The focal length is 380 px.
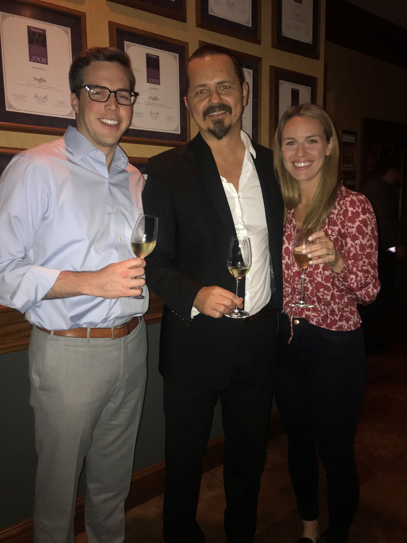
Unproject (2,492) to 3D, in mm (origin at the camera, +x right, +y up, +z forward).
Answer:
(-974, -1071, 1828)

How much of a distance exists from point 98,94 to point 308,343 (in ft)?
4.68

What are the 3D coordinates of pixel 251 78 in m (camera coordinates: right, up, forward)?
(0.32, 1.28, 2.51)

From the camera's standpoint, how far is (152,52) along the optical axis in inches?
81.4

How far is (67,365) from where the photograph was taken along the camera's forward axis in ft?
4.90

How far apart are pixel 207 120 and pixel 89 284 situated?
0.98 meters

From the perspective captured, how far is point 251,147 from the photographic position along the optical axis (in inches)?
76.0

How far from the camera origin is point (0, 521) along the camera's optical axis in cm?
185

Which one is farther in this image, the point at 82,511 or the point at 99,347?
the point at 82,511

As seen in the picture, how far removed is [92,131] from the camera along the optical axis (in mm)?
1596

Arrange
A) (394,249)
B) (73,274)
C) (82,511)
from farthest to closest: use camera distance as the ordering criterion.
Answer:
(394,249)
(82,511)
(73,274)

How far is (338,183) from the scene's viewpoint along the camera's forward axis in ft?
6.03

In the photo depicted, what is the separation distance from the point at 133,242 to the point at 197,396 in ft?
2.48

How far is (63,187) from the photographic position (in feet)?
4.93

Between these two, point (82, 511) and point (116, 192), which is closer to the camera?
point (116, 192)

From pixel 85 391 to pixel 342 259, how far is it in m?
1.21

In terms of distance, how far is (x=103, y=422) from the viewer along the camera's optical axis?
1.71m

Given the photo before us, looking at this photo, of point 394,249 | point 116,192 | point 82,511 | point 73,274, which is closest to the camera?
point 73,274

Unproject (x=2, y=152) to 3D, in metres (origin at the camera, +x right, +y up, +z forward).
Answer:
(-0.90, 0.53, 1.69)

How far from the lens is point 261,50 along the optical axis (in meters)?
2.55

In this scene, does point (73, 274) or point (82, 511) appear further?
point (82, 511)

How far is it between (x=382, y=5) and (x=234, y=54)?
320 cm

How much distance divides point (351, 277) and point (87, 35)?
5.59 ft
